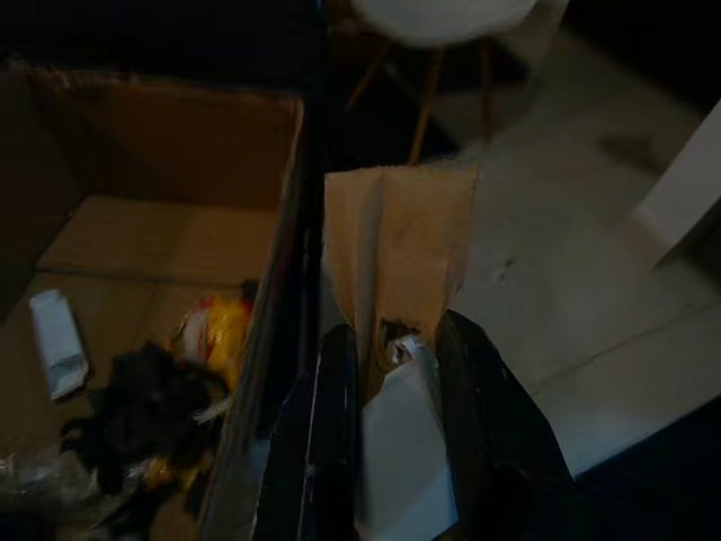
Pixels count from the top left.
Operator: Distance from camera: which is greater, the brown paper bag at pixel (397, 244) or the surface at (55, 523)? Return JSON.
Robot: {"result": "surface at (55, 523)"}
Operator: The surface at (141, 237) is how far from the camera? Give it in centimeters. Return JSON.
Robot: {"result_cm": 55.1}
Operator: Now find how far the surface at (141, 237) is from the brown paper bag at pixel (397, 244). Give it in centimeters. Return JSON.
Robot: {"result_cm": 52.2}
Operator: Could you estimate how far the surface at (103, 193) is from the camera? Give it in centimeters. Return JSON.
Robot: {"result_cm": 58.7}
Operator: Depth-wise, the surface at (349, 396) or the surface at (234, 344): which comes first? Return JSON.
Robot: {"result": "surface at (349, 396)"}
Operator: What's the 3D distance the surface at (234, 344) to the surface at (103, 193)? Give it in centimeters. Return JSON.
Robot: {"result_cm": 32.2}
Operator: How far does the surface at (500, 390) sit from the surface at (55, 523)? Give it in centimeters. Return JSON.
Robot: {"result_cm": 40.1}
